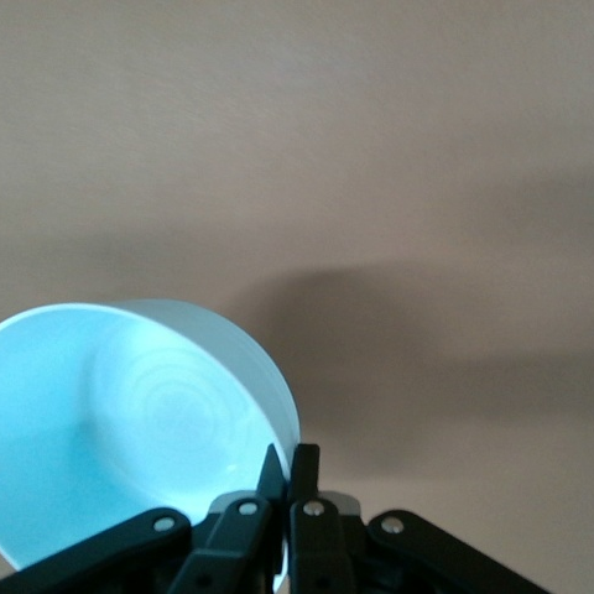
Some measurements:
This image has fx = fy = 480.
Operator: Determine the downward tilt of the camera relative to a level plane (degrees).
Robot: 66 deg.
